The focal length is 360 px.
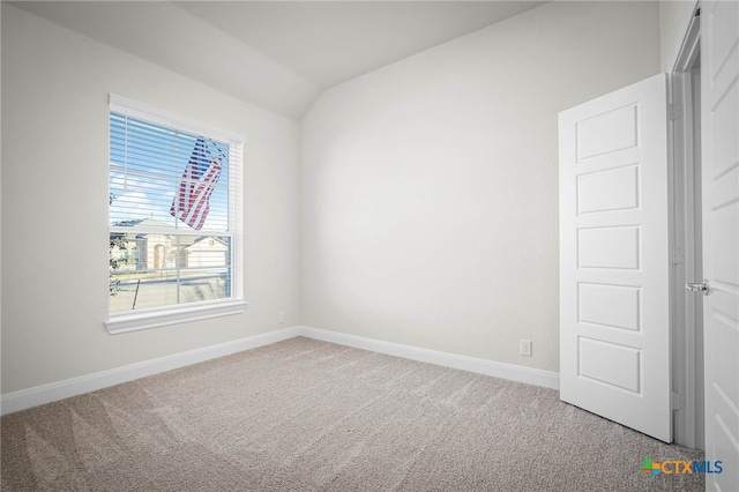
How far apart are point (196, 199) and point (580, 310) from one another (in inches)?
142

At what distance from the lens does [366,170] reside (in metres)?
4.04

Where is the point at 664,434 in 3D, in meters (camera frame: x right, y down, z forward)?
(1.66, 1.06, 2.01)

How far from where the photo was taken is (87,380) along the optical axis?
281 cm

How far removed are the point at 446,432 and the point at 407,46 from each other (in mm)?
3365

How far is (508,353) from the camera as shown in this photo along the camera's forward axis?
305 cm

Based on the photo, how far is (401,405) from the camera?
2545 millimetres

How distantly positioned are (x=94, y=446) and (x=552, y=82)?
13.0 ft

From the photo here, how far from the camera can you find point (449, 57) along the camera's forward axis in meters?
3.42

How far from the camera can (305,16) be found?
10.1 feet

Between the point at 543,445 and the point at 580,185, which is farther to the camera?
the point at 580,185

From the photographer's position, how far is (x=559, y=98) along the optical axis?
2832 millimetres

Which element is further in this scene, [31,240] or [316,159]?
[316,159]

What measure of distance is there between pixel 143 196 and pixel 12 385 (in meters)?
1.67

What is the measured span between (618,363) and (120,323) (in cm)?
373

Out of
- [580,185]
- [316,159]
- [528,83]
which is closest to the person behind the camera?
[580,185]

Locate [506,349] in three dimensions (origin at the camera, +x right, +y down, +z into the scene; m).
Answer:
(1.17, 0.88, 3.06)

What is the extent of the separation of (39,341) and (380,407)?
8.26 ft

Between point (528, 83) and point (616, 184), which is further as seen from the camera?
point (528, 83)

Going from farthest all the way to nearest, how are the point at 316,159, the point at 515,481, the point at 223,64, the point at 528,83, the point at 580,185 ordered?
the point at 316,159, the point at 223,64, the point at 528,83, the point at 580,185, the point at 515,481

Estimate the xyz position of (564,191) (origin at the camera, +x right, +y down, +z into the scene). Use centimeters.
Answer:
(140, -40, 258)

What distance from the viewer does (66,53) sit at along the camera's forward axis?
2758 millimetres

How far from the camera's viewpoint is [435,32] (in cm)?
330
